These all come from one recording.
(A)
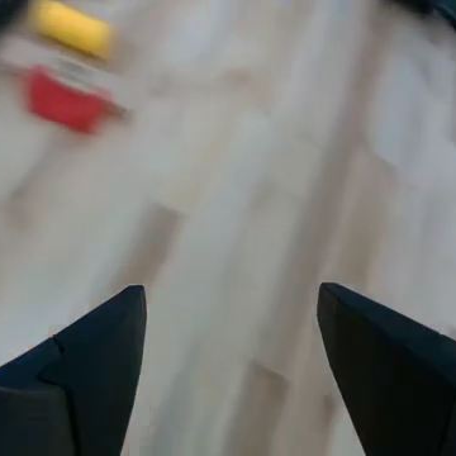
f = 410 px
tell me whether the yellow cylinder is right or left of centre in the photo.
Left
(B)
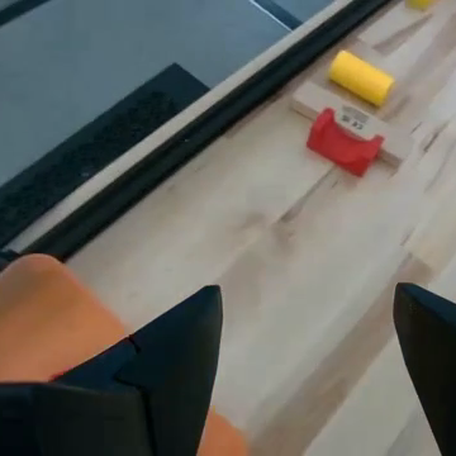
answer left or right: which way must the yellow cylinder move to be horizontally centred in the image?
Left
